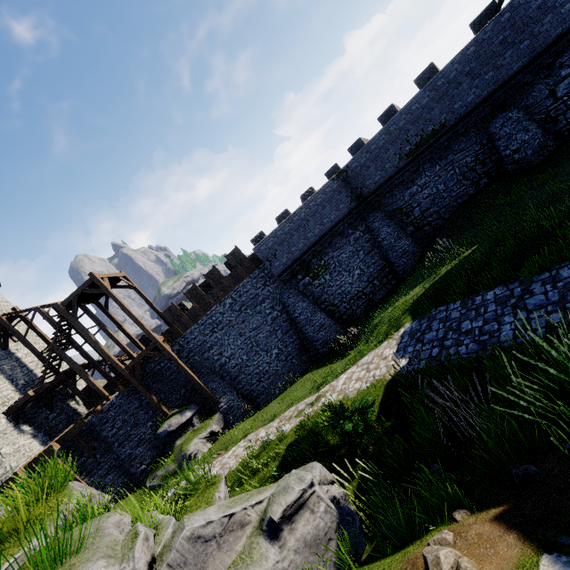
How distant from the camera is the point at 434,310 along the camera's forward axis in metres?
9.95

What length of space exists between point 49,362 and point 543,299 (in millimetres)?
25929

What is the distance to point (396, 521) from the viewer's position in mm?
3727

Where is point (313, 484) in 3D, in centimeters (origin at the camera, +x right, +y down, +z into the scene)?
(41, 290, 414)

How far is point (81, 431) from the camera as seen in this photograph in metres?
19.1

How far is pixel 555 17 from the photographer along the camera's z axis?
1225cm

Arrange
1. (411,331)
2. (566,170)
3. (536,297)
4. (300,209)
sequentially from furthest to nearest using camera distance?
(300,209) > (566,170) > (411,331) > (536,297)

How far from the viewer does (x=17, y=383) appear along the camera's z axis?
2039 centimetres

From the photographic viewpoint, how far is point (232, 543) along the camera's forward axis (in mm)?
4000

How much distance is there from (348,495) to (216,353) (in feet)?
51.3

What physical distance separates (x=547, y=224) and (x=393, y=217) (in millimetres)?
11851

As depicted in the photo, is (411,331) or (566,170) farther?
(566,170)

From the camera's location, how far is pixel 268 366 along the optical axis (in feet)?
68.8

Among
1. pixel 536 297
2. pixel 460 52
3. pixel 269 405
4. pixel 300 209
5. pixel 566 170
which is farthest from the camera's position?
pixel 300 209

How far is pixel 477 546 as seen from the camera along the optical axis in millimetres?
2570

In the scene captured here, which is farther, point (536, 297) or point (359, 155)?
point (359, 155)

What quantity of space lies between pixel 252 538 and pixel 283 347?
56.3 ft

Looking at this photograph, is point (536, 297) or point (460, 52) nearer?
point (536, 297)

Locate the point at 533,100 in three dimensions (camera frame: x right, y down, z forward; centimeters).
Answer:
(1231, -917, 1415)

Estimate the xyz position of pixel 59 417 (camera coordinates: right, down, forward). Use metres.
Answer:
(-16.41, 9.61, 20.72)

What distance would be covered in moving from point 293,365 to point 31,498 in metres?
16.8

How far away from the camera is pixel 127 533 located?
12.1 ft

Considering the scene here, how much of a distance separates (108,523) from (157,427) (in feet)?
57.3
